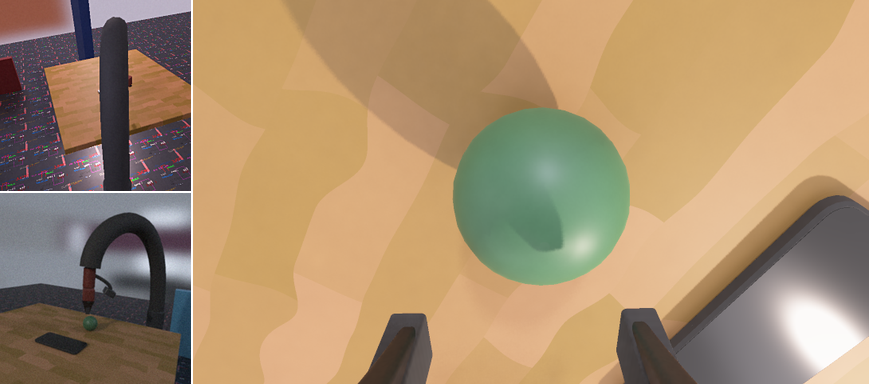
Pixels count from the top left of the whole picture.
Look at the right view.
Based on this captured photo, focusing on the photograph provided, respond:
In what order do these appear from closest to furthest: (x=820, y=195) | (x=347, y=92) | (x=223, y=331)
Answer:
1. (x=347, y=92)
2. (x=820, y=195)
3. (x=223, y=331)

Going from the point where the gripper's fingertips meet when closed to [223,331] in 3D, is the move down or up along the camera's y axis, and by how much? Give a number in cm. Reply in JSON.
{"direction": "down", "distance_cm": 3.6}

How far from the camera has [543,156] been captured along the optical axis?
98 mm

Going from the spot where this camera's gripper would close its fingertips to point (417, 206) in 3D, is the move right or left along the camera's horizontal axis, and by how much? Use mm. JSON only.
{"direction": "left", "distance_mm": 46}

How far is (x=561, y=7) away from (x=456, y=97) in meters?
0.047

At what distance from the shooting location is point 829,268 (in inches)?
6.45

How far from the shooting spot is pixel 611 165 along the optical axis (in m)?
0.105

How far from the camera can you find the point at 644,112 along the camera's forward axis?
5.54 inches

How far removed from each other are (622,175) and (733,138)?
0.065 meters

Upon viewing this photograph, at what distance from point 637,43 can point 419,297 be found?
144 millimetres

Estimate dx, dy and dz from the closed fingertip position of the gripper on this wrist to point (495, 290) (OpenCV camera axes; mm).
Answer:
(-15, 12, 87)

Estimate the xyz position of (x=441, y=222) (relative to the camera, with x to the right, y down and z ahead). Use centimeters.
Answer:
(-3.8, 1.3, 16.1)

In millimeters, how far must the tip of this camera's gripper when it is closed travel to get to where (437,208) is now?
82

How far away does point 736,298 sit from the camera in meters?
0.171

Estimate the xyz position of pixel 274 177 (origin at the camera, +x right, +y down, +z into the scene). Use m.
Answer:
(-0.103, -0.006, 0.152)

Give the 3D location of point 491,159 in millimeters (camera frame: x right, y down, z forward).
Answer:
(-10, -9, 101)

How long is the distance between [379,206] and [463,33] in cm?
7.8

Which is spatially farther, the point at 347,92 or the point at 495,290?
the point at 495,290

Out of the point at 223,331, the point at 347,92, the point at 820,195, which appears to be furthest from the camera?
the point at 223,331

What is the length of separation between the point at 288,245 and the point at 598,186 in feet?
0.470

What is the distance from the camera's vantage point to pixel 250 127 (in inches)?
5.60

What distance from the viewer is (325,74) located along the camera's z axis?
13.4 centimetres

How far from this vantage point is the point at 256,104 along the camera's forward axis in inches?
5.44

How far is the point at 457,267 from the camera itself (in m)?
0.172

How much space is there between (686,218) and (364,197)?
0.135 meters

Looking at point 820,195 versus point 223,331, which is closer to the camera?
point 820,195
